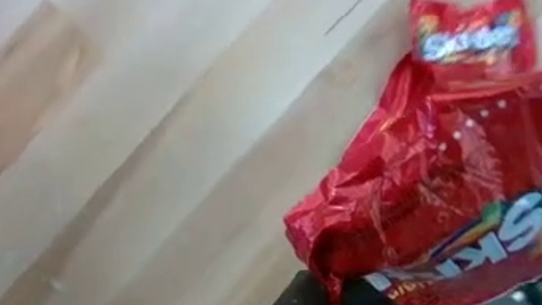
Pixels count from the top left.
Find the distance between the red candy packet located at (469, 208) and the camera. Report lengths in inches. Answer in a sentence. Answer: The red candy packet located at (469, 208) sits 4 inches from the camera.
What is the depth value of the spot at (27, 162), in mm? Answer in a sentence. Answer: From the viewpoint of this photo, the spot at (27, 162) is 284 millimetres away.
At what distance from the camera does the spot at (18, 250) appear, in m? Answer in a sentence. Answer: The spot at (18, 250) appears at a camera distance of 0.28 metres.
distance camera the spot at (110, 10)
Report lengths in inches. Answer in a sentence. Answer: The z-distance from the camera to the spot at (110, 10) is 11 inches.
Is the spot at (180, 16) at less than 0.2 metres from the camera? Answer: no
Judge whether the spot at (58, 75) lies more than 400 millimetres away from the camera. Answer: no
